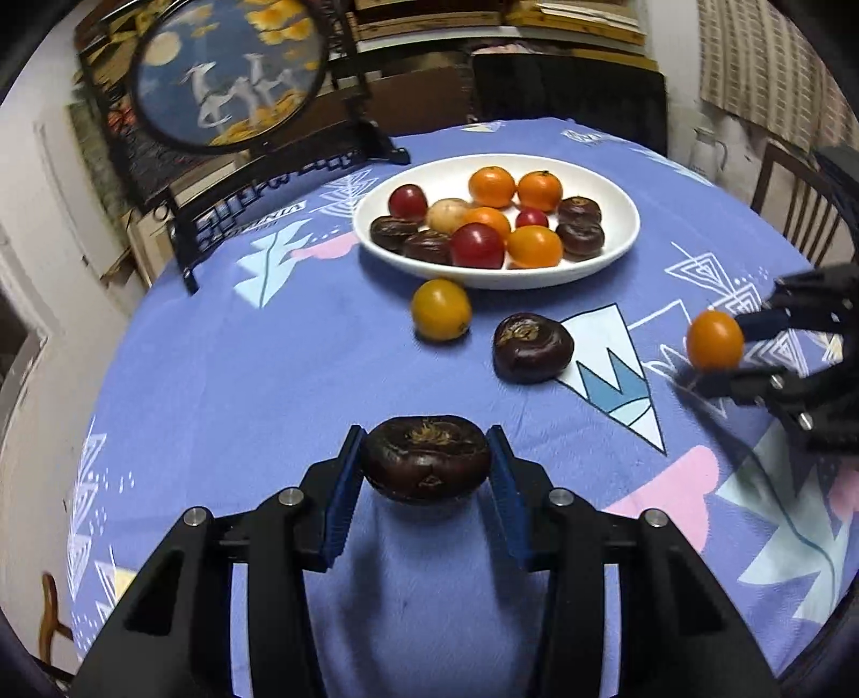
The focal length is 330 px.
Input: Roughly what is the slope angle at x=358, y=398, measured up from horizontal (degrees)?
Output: 0°
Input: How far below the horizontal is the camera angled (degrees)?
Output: 48°
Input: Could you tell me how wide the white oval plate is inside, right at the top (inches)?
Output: 9.7 inches
